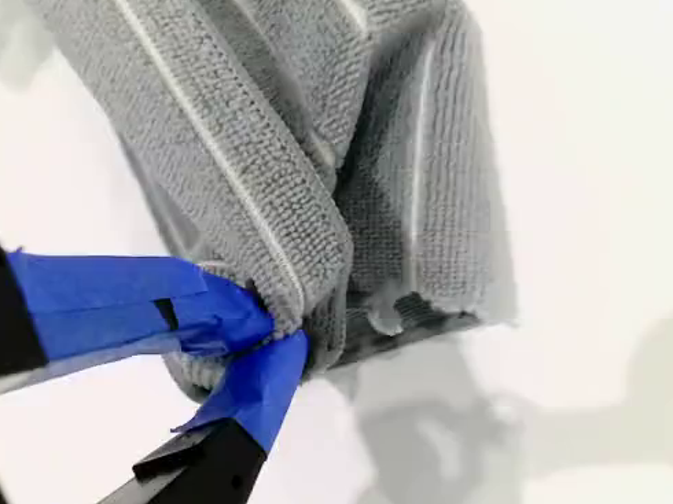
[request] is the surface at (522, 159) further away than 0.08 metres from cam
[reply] yes
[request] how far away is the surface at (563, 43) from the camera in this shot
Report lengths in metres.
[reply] The camera is 0.173 metres from the surface at (563, 43).
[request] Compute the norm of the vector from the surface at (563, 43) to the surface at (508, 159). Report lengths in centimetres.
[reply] roughly 3.4 centimetres
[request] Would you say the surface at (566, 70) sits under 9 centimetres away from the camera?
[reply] no
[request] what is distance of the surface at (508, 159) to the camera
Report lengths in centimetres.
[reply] 18.2 centimetres from the camera.
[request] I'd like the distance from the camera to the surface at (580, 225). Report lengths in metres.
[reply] I'd estimate 0.178 metres.
